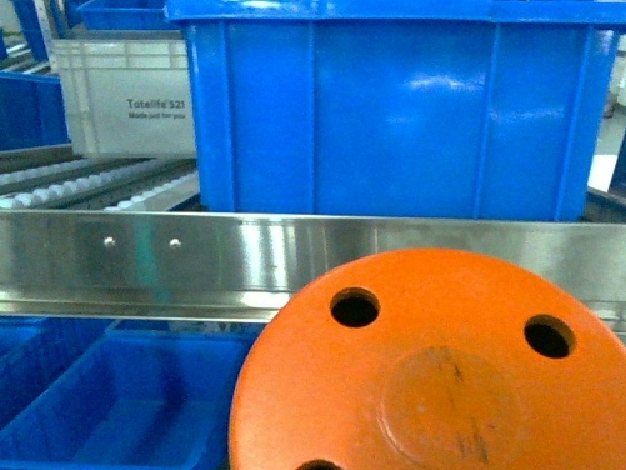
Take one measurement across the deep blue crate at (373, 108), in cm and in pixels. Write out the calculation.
Actual span ≈ 31.8 cm
Edge pixels: (193, 108), (601, 108)
Span in the image = 601 - 193 = 408 px
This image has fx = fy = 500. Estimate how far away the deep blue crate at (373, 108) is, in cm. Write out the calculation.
Depth = focal length * actual span / span in the image = 500 * 31.8 / 408 = 39.0 cm
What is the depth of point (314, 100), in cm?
38.6
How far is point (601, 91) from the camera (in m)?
0.38
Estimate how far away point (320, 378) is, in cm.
8.1
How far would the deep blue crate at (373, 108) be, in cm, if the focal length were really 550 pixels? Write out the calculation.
Depth = focal length * actual span / span in the image = 550 * 31.8 / 408 = 42.9 cm
